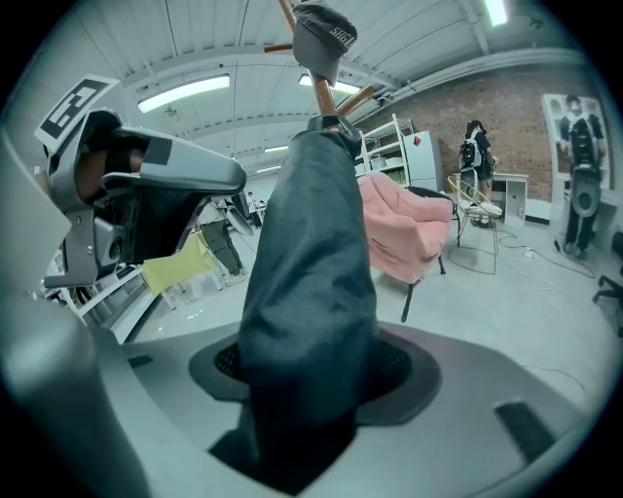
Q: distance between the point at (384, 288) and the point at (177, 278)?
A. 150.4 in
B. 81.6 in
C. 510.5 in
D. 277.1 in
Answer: B
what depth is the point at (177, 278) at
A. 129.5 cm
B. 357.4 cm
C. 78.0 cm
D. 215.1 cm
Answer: A
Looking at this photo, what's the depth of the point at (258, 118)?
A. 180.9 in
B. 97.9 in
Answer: B
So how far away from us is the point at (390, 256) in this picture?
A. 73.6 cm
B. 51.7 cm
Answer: A
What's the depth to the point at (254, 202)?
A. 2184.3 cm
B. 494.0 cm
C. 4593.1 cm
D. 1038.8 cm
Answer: B
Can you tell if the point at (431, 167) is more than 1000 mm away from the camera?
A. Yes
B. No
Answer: A
